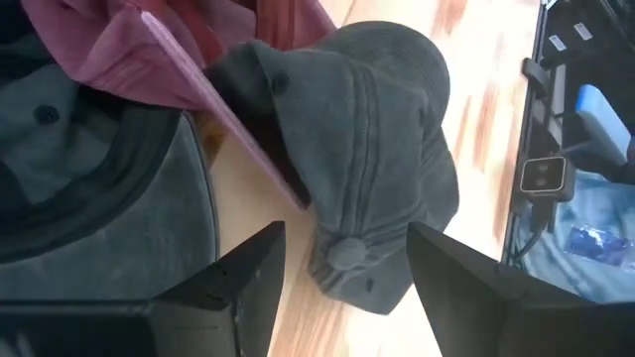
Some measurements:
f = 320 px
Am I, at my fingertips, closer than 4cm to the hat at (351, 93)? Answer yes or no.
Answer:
no
